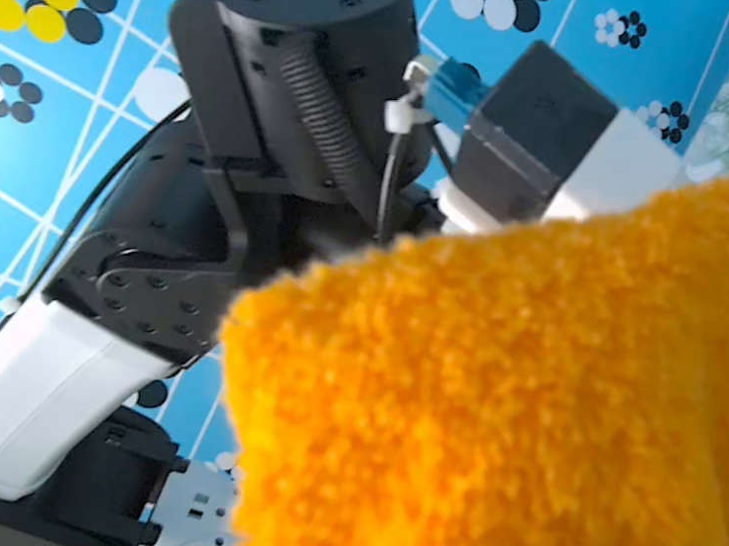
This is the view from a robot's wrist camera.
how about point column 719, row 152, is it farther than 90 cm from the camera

no

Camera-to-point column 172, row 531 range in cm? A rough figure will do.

43 cm

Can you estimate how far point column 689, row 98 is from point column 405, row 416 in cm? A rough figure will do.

81 cm

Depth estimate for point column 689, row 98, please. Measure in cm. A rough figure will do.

74 cm

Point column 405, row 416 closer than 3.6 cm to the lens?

no

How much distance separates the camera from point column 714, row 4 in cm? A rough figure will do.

73 cm

